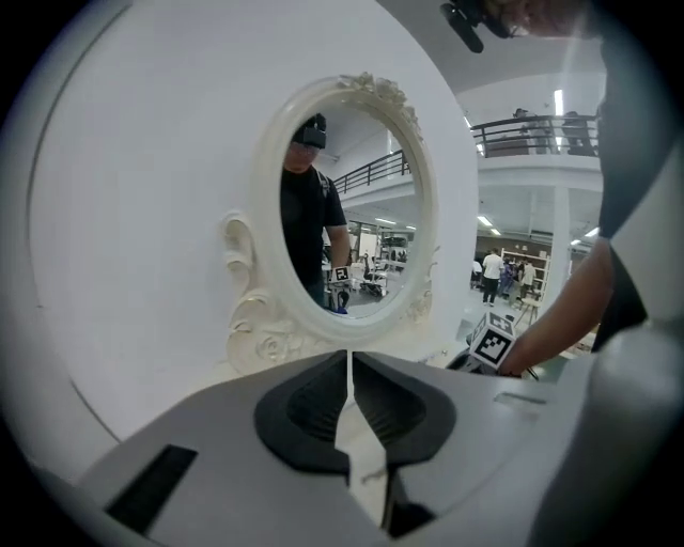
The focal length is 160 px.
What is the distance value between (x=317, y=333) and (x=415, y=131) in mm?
614

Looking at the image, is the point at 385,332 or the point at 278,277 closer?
the point at 278,277

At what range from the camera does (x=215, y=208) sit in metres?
0.224

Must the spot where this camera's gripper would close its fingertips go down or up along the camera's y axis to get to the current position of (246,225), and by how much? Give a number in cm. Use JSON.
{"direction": "up", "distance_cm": 12.3}

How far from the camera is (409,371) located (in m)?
0.072

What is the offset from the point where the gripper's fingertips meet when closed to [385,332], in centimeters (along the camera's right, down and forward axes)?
(11.6, 13.4, 36.1)

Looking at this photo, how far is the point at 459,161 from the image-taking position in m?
0.635

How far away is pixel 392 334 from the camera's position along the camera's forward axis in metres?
0.505

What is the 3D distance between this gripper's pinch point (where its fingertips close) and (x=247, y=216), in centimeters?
23.5

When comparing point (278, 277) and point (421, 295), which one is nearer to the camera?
point (278, 277)

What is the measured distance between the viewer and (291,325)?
30.5 cm

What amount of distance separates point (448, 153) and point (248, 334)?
0.963 metres

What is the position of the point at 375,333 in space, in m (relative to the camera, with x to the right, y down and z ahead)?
(0.087, 0.176, 0.437)

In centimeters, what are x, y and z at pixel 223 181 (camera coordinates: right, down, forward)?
(-21.0, -15.9, 22.0)

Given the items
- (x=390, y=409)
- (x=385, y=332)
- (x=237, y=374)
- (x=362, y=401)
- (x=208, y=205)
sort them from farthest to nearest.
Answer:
(x=385, y=332) → (x=237, y=374) → (x=208, y=205) → (x=362, y=401) → (x=390, y=409)

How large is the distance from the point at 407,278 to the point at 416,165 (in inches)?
14.87

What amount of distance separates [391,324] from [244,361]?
403 mm

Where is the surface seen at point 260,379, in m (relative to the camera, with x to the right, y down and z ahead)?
(-0.042, 0.053, 0.065)

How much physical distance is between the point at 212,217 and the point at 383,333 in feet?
1.665

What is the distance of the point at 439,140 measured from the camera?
506mm

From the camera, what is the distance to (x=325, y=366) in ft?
0.269

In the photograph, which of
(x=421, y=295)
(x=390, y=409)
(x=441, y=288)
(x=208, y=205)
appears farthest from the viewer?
(x=441, y=288)

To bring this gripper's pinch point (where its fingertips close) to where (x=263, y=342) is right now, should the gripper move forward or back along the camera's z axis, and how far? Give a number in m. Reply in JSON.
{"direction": "forward", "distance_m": 0.155}

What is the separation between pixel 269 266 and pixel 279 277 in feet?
0.081

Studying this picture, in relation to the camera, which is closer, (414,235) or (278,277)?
(278,277)

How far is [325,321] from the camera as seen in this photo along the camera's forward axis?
33.2cm

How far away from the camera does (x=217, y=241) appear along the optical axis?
238 millimetres
